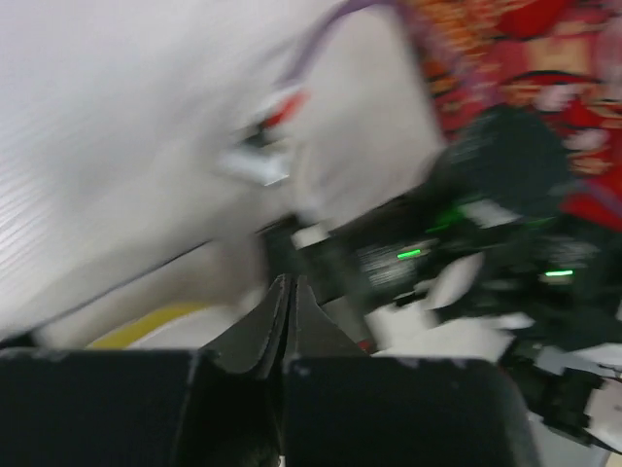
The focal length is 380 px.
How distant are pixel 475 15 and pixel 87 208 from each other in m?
0.35

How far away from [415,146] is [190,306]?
0.27m

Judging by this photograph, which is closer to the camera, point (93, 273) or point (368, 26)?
point (93, 273)

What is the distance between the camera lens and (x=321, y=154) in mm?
329

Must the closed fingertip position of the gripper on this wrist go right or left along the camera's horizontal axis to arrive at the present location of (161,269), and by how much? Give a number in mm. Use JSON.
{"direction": "left", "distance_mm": 100}

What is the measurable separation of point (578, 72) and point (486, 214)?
237mm

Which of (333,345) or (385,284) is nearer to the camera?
(333,345)

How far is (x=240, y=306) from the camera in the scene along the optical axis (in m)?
0.31

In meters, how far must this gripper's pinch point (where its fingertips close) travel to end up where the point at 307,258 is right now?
0.06

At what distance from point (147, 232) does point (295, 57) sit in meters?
0.18

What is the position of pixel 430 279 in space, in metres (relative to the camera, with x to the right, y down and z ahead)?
(0.069, 0.024, 0.219)

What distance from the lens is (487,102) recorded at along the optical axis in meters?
0.38

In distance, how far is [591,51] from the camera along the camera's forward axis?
315mm

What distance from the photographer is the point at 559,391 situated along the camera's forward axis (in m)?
0.48

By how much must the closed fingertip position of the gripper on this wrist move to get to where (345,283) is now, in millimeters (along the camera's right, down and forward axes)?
(24, 7, 53)

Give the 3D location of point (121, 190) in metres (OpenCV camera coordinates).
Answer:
(-0.123, -0.031, 0.248)

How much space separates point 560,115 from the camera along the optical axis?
35.6 cm

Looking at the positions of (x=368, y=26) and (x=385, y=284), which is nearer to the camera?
(x=385, y=284)

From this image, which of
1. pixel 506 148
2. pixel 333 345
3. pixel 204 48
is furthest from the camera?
pixel 204 48

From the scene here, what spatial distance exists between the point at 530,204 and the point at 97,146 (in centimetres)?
24.9

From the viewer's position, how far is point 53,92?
22.0 cm

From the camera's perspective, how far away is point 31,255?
0.738 feet

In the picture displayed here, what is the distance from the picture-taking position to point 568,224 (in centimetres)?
21.2

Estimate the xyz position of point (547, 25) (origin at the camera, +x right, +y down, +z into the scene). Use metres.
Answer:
(0.199, -0.177, 0.316)

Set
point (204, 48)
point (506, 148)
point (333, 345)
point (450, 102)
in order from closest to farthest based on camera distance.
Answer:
point (333, 345) → point (506, 148) → point (204, 48) → point (450, 102)

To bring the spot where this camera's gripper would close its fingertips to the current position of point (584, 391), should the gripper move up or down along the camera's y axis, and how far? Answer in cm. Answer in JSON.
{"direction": "down", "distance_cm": 17.1}

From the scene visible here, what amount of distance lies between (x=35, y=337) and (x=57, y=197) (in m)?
0.09
